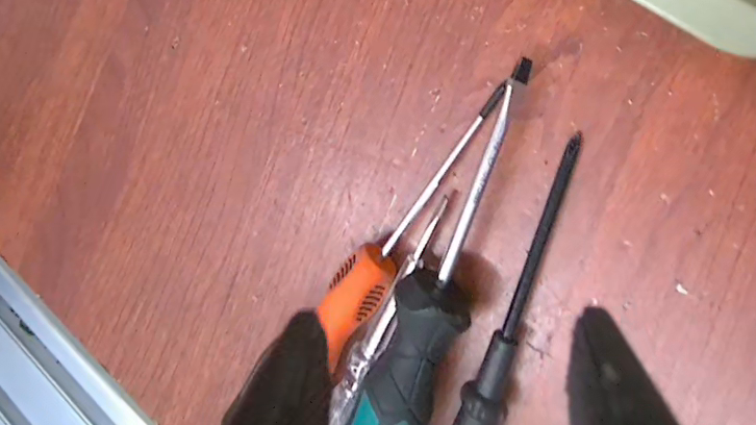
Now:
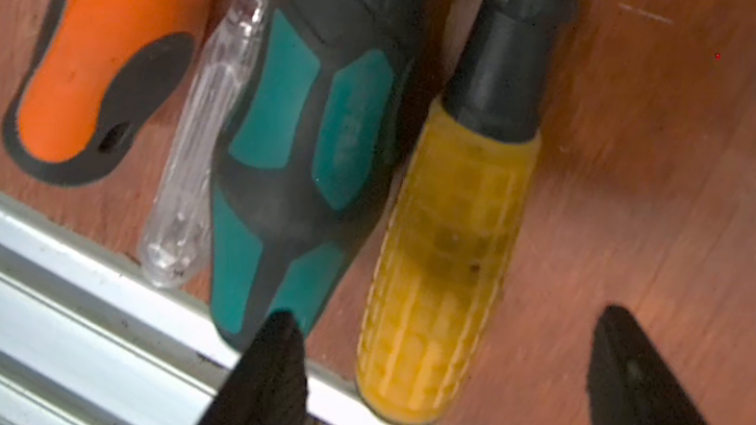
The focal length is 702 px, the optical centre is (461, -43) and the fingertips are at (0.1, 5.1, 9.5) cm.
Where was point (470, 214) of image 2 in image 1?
out of view
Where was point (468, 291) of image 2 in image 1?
out of view
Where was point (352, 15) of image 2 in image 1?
[396, 400]
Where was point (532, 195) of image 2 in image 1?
out of view
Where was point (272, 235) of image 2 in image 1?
out of view
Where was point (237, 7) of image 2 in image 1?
[344, 379]
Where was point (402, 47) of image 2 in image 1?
[418, 423]
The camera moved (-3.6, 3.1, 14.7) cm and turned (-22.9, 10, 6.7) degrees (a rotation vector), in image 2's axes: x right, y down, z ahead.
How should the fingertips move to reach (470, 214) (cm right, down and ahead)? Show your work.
Match in image 1: out of view, so can't triangulate
Depth by eye ≈ 11.1 cm
Right of the camera ≈ 0.1 cm
Down from the camera ≈ 3.8 cm
Offset = (right, down, depth) − fingertips = (0.1, 3.8, 11.1) − (0.1, 5.1, 9.5) = (0.0, -1.3, 1.6) cm
Would closing now pinch that exact spot? no
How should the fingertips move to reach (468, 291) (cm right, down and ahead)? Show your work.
Match in image 1: out of view, so can't triangulate
Depth by eye ≈ 11.5 cm
Right of the camera ≈ 0.1 cm
Down from the camera ≈ 5.1 cm
Offset = (right, down, depth) − fingertips = (0.1, 5.1, 11.5) − (0.1, 5.1, 9.5) = (0.0, 0.0, 2.0) cm
Would closing now pinch that exact spot? no
